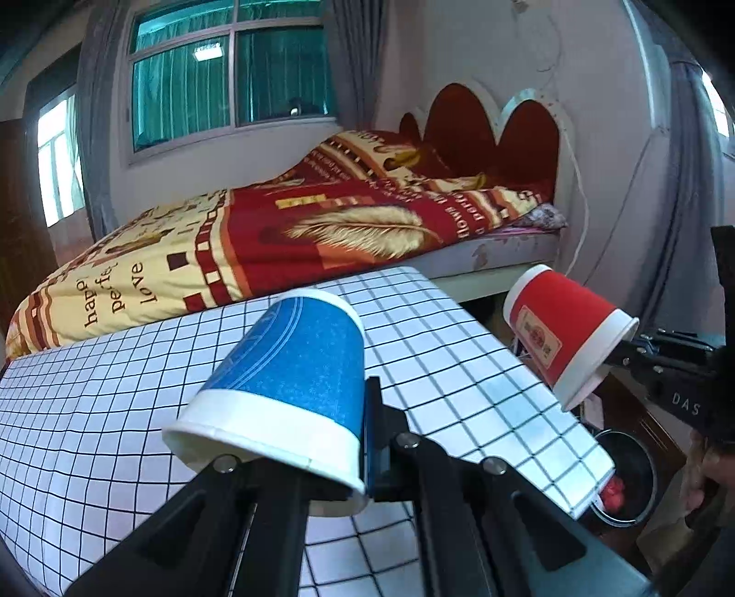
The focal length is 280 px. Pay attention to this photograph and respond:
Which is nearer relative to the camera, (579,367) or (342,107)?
(579,367)

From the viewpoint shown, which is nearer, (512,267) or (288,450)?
(288,450)

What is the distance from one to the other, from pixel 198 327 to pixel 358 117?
6.127 ft

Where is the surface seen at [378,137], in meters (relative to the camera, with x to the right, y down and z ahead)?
(0.109, -0.998, 1.361)

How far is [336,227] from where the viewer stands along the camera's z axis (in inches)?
23.24

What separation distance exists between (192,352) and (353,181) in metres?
0.860

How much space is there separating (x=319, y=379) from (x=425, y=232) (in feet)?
1.958

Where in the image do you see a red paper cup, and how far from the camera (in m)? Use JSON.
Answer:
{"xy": [563, 329], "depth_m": 0.128}

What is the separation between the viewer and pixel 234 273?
20.26 inches

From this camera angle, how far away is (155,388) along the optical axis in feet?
1.050

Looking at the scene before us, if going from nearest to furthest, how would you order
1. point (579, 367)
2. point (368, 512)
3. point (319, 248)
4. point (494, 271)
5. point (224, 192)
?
point (579, 367) → point (368, 512) → point (319, 248) → point (494, 271) → point (224, 192)

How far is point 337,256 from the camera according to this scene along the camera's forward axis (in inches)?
22.17

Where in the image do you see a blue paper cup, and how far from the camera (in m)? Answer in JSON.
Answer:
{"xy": [294, 368], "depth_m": 0.091}

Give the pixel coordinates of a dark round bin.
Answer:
(636,464)

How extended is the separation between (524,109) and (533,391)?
3.657ft

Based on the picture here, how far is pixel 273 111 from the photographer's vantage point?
5.172 feet

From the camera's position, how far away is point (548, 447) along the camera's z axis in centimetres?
21.9

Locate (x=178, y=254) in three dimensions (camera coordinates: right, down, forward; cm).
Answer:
(-37.2, -12.2, 48.5)

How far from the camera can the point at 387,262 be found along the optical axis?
1.975ft

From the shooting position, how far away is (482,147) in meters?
1.054
